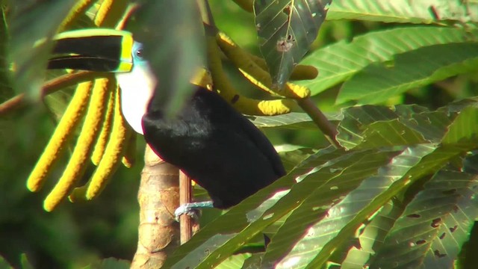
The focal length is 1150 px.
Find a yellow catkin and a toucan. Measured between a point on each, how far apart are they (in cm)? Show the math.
Yellow catkin: at (81, 146), depth ≈ 129.0 cm
Toucan: at (182, 132), depth ≈ 166.8 cm
Offset across the image ≈ 9.7 cm
Depth offset = 166.8 - 129.0 = 37.8 cm
Total distance = sqrt(offset across the image^2 + depth offset^2) = sqrt(9.7^2 + 37.8^2) = 39.0 cm
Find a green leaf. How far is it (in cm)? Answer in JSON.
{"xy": [374, 51], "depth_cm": 156.3}
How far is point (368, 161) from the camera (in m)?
1.10
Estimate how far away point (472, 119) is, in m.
1.09
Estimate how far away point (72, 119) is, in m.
1.28
